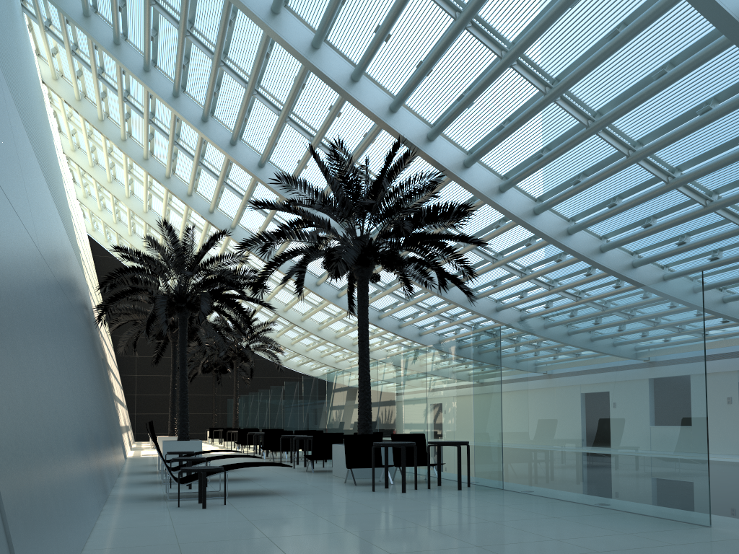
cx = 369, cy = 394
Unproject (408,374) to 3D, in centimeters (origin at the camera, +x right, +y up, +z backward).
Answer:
(78, 39, -1272)

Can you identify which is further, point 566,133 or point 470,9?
point 566,133

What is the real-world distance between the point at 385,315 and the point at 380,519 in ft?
60.4

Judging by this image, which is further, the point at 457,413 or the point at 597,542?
the point at 457,413

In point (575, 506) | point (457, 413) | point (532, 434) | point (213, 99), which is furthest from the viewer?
point (213, 99)

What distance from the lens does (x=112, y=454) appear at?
12.9 metres

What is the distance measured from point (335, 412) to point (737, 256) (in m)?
10.6

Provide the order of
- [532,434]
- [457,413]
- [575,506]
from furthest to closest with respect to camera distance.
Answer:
[457,413], [532,434], [575,506]

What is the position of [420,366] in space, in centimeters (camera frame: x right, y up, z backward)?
(104, 56, -1282)

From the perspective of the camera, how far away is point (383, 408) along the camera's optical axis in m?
15.2

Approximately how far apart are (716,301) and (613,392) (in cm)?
995

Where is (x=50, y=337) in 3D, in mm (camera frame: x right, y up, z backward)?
(-3408, 607, -6715)

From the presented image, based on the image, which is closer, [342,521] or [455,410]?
[342,521]

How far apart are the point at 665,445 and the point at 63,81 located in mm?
23551

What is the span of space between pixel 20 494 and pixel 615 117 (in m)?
10.4

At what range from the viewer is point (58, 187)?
16224mm

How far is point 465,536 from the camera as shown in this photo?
6.03 metres

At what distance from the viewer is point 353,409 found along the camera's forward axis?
17287 millimetres

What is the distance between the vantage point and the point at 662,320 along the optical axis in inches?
277

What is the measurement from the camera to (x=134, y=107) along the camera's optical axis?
65.6 feet

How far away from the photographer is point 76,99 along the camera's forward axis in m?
22.1

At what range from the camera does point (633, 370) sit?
7.43 m

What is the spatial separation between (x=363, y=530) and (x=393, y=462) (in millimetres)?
5352
